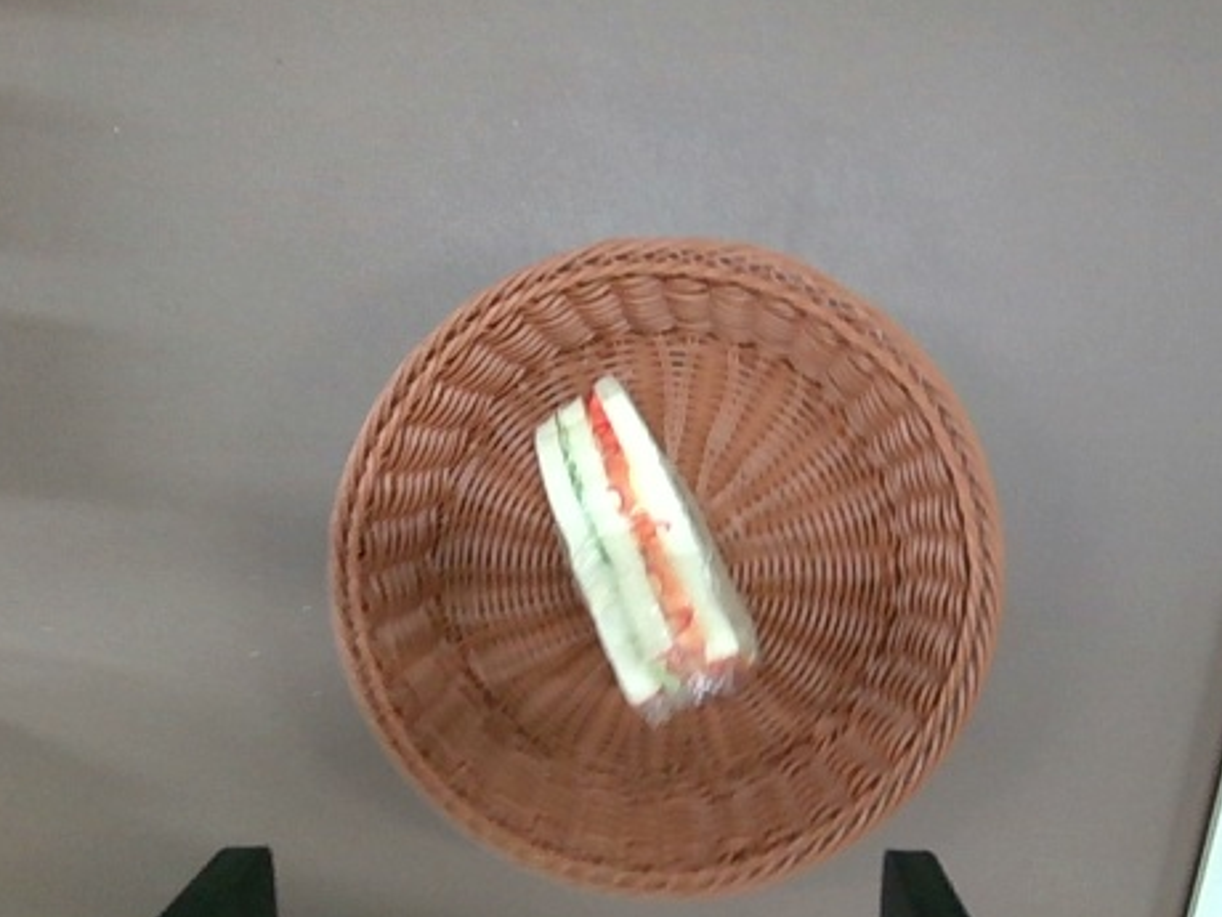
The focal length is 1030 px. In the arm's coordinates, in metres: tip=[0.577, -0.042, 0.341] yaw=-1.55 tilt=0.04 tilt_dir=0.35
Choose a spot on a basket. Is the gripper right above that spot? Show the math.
Basket: pixel (870, 679)
Where the gripper would land: (636, 598)
Error right in the image: about 0.108 m
Error up in the image: about -0.058 m
Image right, in the arm's axes = (cos(yaw), sin(yaw)) = (cos(-1.55), sin(-1.55)) = (0.021, -1.000)
Image up, in the arm's axes = (-sin(yaw), cos(yaw)) = (1.000, 0.021)
Move = error right * image right + error up * image up = 0.108 * (0.021, -1.000) + (-0.058) * (1.000, 0.021) = (-0.056, -0.109) m
Goal = tip + move = (0.577, -0.042) + (-0.056, -0.109) = (0.521, -0.151) m
Length of the move = sqrt((-0.056)^2 + (-0.109)^2) = 0.123 m
Lined up (within 0.02 m)? 0.123 >= 0.02, so no
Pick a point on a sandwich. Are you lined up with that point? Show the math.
Sandwich: pixel (644, 548)
Where the gripper would land: (636, 598)
Error right in the image: about 0.002 m
Error up in the image: about 0.018 m
Image right, in the arm's axes = (cos(yaw), sin(yaw)) = (cos(-1.55), sin(-1.55)) = (0.021, -1.000)
Image up, in the arm's axes = (-sin(yaw), cos(yaw)) = (1.000, 0.021)
Move = error right * image right + error up * image up = 0.002 * (0.021, -1.000) + 0.018 * (1.000, 0.021) = (0.018, -0.002) m
Goal = tip + move = (0.577, -0.042) + (0.018, -0.002) = (0.595, -0.044) m
Length of the move = sqrt(0.018^2 + (-0.002)^2) = 0.018 m
Lined up (within 0.02 m)? 0.018 < 0.02, so yes
